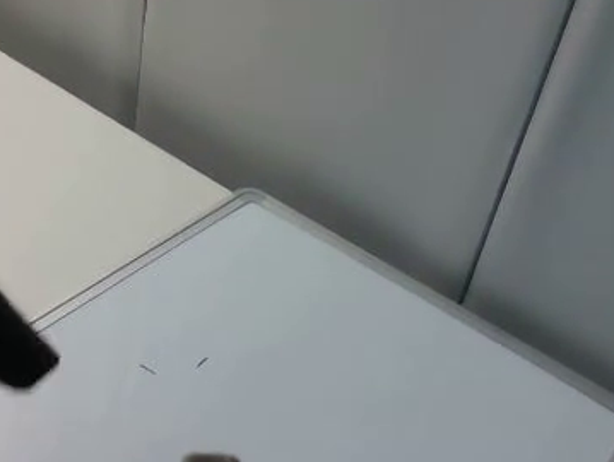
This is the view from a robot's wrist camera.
Which of the grey partition wall @ [399, 16] or the point at [146, 456] is the shorter distance from the camera? Return JSON. Answer: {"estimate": "point at [146, 456]"}
Which of the point at [344, 195] or the point at [527, 406] is the shorter distance from the camera? Return JSON. Answer: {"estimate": "point at [527, 406]"}
Which of the point at [597, 57] or the point at [401, 161] is the shorter distance from the camera? Return JSON. Answer: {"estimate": "point at [597, 57]"}
what is distance between the grey partition wall @ [399, 16] and the point at [597, 57]
(Unit: inches) A rough figure will do. Return JSON. Answer: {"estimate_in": 6}
How far is the point at [146, 456] away from the point at [577, 406]? (Unit: inches) A rough figure will do. Return JSON. Answer: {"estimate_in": 13}
Quick sanity check: the point at [236, 336] more than 50 inches out from the camera? Return JSON. Answer: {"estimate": false}
How far away does the point at [577, 406] sit from the point where this was shot? (Unit: inches) A rough figure will do. Return JSON. Answer: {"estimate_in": 31}
